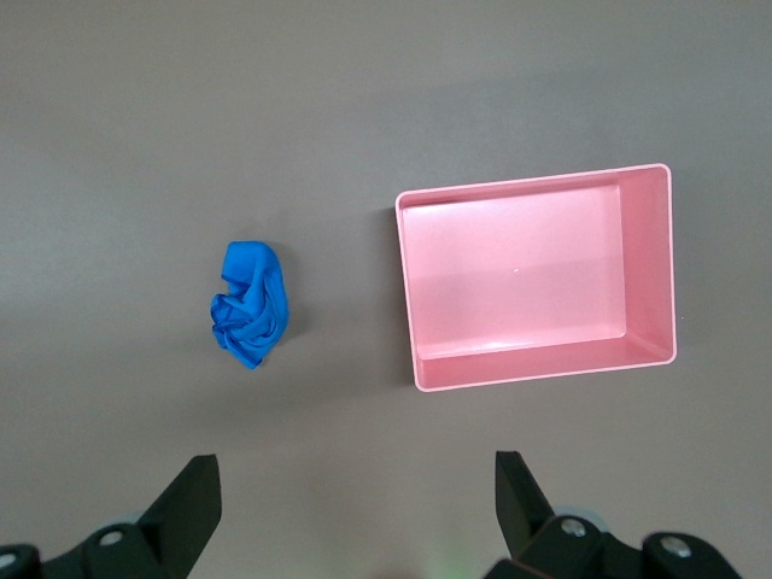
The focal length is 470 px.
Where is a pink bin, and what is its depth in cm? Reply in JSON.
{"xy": [539, 278], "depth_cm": 64.7}
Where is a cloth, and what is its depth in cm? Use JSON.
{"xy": [250, 319], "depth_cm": 60.6}
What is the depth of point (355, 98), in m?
0.612
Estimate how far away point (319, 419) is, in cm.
67.8
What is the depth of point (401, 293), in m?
0.650
